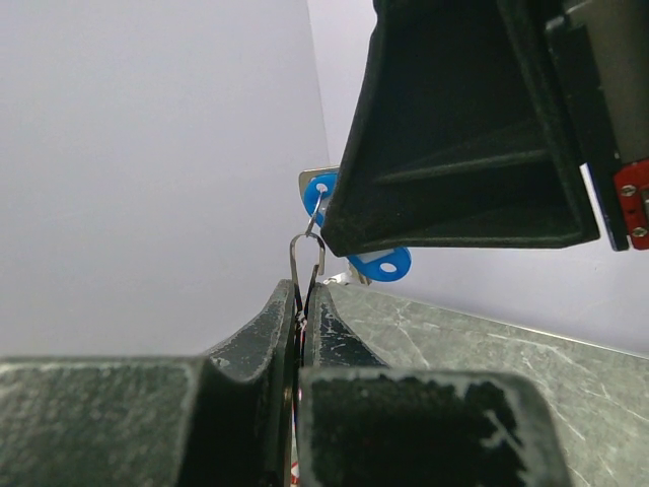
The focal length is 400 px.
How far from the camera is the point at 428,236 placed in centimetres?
11.7

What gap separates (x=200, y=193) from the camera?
2.309 ft

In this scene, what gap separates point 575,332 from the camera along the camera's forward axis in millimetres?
651

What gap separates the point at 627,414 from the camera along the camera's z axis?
1.506 ft

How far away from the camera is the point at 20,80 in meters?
0.51

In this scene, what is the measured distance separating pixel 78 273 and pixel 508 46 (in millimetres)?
653

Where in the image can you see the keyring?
(305, 256)

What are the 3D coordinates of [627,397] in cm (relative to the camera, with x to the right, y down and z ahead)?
(37.3, 18.6, 48.3)

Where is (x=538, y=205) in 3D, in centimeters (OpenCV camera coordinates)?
(5.3, -1.0, 9.7)

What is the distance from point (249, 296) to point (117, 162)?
1.169 ft

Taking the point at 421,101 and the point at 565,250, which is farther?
the point at 565,250

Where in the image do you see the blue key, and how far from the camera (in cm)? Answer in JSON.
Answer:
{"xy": [382, 266], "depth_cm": 14.9}

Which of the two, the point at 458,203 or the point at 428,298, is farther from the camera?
the point at 428,298

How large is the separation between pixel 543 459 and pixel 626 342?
738mm

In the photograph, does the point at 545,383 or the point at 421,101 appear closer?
the point at 421,101

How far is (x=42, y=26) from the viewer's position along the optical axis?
512 millimetres

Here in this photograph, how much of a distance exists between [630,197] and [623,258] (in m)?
0.62

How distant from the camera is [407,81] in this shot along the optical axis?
92 millimetres

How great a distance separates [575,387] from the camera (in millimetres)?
512
